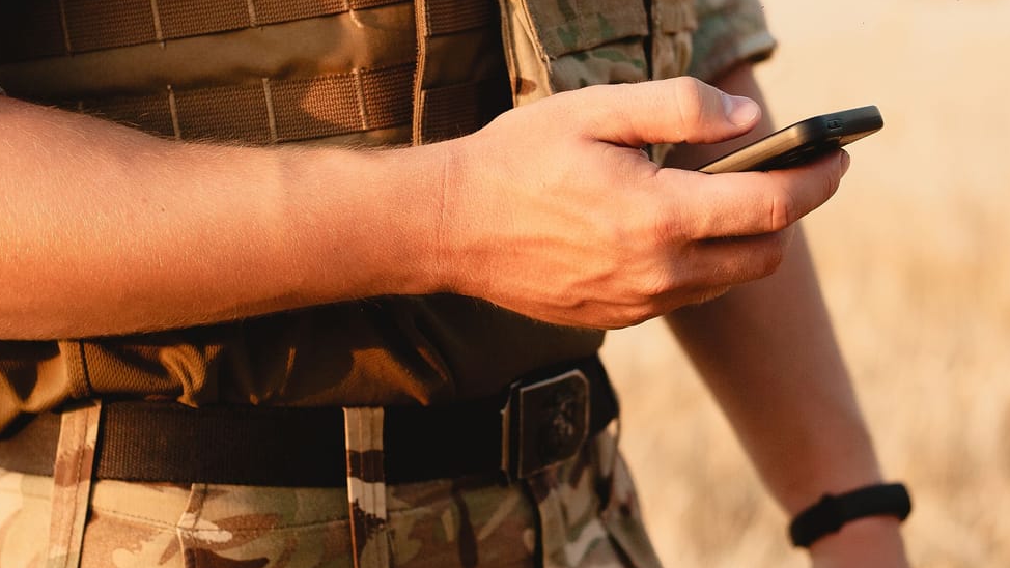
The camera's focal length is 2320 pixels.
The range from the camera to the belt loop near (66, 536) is 1.139 metres.
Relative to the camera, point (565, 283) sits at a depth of 1.024 metres.
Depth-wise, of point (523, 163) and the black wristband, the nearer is point (523, 163).
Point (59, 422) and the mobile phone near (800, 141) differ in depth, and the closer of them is the mobile phone near (800, 141).
